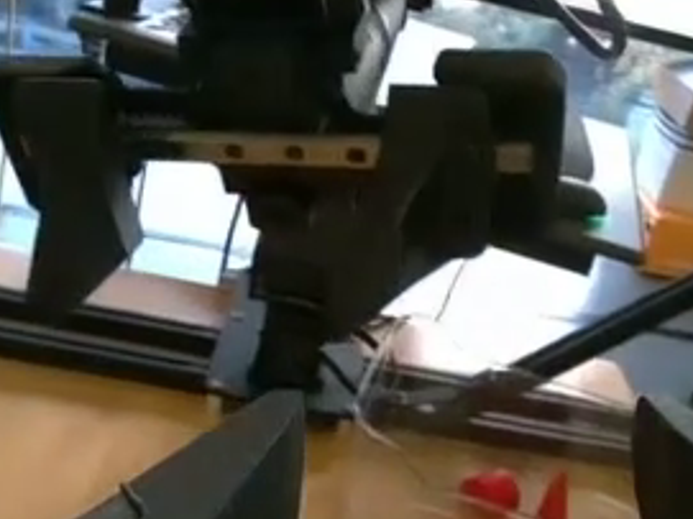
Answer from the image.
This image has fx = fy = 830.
[INFO] the spot at pixel (256, 164) camera range: 289 mm
[INFO] depth reading for the spot at pixel (336, 136): 276 mm
[INFO] the spot at pixel (170, 446) z distance from camera: 613 mm
[INFO] the spot at pixel (62, 123) depth from viewpoint: 268 mm
[INFO] distance from camera to the spot at pixel (630, 333): 641 mm
[INFO] the spot at pixel (239, 159) camera depth: 283 mm
